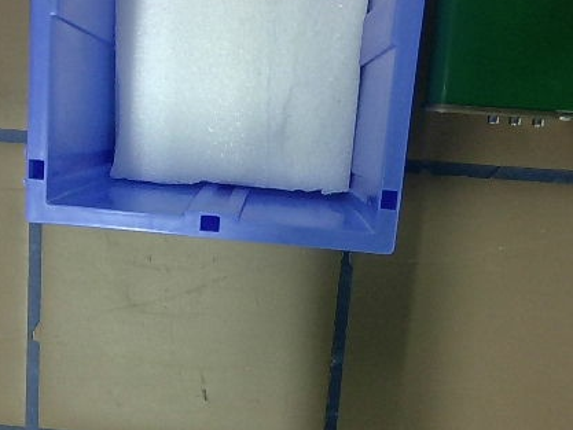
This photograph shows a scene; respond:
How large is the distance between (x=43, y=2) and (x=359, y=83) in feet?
0.69

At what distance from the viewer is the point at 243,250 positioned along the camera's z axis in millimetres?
484

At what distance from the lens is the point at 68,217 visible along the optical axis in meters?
0.34

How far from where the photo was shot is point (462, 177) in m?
0.48

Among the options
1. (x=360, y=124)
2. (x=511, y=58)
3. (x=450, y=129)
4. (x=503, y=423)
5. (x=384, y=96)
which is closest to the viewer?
(x=384, y=96)

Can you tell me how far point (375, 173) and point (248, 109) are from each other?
0.12 meters

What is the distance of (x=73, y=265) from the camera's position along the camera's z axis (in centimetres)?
48.1

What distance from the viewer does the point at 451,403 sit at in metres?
0.51

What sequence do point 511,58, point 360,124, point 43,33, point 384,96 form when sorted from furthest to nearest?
point 360,124 → point 511,58 → point 384,96 → point 43,33

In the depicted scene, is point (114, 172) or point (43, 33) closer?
point (43, 33)

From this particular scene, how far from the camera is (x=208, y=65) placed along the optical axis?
17.00 inches

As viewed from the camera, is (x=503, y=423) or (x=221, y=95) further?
(x=503, y=423)

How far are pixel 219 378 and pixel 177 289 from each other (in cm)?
7.9

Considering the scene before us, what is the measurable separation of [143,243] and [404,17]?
25.6cm

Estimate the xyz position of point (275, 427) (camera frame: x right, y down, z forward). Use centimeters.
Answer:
(-0.9, 17.0, 50.5)

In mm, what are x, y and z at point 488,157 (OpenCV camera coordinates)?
(149, -43, 481)

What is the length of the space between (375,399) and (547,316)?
147mm

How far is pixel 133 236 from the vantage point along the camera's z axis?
0.48 meters

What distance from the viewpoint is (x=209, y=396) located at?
49.9cm

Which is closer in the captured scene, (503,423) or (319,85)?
(319,85)

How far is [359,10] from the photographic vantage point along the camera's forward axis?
0.43 m

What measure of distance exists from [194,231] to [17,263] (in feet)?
0.69

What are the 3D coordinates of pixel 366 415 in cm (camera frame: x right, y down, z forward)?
(6.3, 16.0, 50.6)
